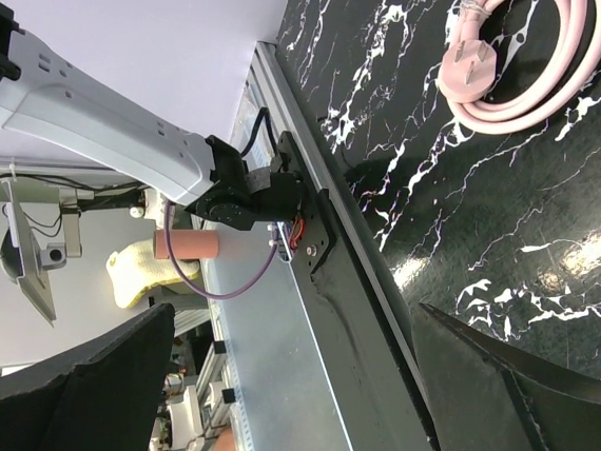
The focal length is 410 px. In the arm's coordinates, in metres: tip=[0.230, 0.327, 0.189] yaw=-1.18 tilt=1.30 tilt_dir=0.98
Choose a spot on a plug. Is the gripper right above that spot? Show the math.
Plug: pixel (469, 62)
Spot straight below the gripper: (583, 297)
Offset right in the image ≈ -0.046 m
Offset up in the image ≈ 0.152 m
Image right, in the arm's axes = (cos(yaw), sin(yaw)) = (cos(-1.18), sin(-1.18)) = (0.381, -0.925)
Image up, in the arm's axes = (-sin(yaw), cos(yaw)) = (0.925, 0.381)
Move = offset right × image right + offset up × image up = -0.046 × (0.381, -0.925) + 0.152 × (0.925, 0.381) = (0.123, 0.100) m
Target = tip + move = (0.230, 0.327) + (0.123, 0.100) = (0.353, 0.427) m
Distance to move = √(0.123² + 0.100²) = 0.159 m
Lined up (within 0.02 m)? 0.159 ≥ 0.02, so no
